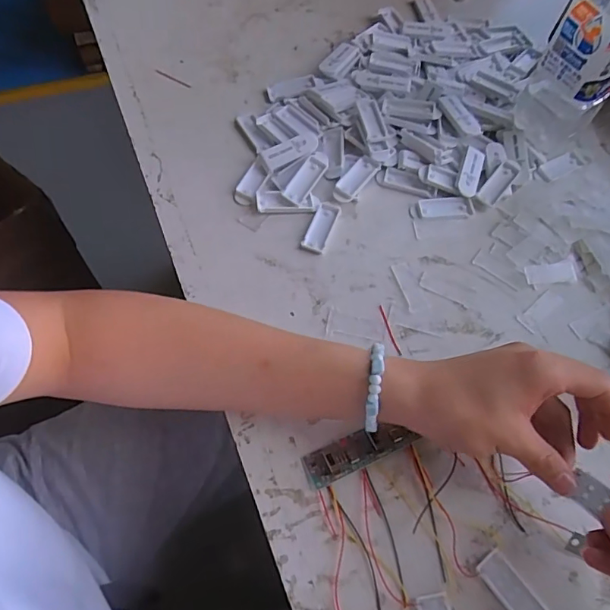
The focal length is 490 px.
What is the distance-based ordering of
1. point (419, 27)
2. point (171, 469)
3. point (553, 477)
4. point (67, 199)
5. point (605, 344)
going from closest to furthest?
point (553, 477) < point (605, 344) < point (171, 469) < point (419, 27) < point (67, 199)

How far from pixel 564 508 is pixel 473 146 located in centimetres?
32.6

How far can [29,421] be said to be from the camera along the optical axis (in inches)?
20.68

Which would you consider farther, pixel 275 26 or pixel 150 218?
pixel 150 218

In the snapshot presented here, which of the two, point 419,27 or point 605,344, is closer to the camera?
point 605,344

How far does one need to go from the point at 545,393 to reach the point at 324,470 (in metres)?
0.15

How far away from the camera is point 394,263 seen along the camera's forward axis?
433 millimetres

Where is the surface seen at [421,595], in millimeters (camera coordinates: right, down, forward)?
(75, 188, 316)

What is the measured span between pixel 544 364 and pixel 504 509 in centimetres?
12.4

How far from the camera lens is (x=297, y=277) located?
0.42 metres

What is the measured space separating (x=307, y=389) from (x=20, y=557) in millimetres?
197

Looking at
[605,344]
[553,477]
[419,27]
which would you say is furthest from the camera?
[419,27]

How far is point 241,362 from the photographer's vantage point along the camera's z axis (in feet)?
1.02

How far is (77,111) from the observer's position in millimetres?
1705

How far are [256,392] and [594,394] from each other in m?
0.21

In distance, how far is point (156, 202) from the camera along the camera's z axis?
1.492ft

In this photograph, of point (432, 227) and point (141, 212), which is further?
point (141, 212)

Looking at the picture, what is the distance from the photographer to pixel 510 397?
292 millimetres

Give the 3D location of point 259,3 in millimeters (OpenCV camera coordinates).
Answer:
(-55, -360, 586)

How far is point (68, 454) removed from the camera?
47.3 cm

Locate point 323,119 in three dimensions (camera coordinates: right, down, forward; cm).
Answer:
(1.9, -18.5, 49.0)

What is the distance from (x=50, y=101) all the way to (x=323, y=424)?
1763 mm

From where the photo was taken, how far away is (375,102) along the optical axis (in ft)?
1.62
